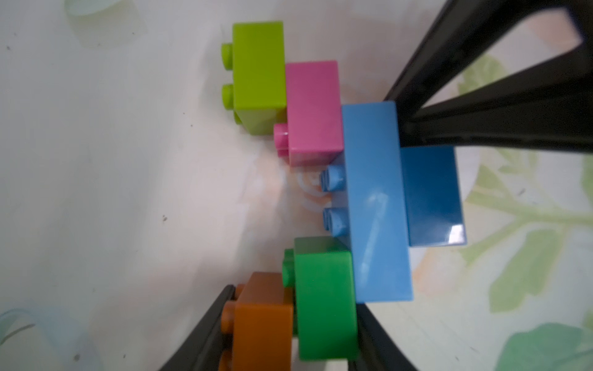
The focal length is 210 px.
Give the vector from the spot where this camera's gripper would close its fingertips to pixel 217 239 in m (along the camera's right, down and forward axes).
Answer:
(-0.037, -0.022, 0.011)

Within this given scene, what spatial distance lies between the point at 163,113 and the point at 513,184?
187mm

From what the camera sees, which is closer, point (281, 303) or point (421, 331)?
point (281, 303)

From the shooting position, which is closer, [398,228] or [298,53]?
[398,228]

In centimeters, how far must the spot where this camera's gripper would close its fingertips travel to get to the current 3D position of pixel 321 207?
4.2

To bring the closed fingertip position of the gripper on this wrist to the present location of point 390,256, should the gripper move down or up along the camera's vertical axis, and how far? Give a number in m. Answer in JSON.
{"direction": "up", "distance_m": 0.025}

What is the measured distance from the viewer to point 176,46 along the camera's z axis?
0.12 meters

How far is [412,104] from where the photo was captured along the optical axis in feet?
0.27

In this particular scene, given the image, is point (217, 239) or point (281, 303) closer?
point (281, 303)

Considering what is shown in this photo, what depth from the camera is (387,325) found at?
102 millimetres

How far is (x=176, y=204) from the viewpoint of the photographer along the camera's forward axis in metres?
0.11

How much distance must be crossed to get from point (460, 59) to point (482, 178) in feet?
0.24

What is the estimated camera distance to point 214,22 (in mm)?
118

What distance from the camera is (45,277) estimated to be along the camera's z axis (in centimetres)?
10.6

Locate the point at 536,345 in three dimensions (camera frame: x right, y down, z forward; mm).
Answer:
(118, 74, 100)

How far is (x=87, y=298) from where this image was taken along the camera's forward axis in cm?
10.5

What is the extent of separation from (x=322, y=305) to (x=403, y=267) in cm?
3.2

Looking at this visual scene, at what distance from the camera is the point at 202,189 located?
0.11 m

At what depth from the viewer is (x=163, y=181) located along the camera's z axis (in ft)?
0.36

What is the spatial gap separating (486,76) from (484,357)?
0.13 m

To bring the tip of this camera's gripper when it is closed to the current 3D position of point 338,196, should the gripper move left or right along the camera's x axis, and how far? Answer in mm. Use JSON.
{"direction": "right", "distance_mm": 21}

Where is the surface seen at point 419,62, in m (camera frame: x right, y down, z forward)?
(0.044, -0.037, 0.071)

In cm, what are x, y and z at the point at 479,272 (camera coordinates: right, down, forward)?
(9.4, 4.3, 10.3)

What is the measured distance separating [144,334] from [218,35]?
15.2 centimetres

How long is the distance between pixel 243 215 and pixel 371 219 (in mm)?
63
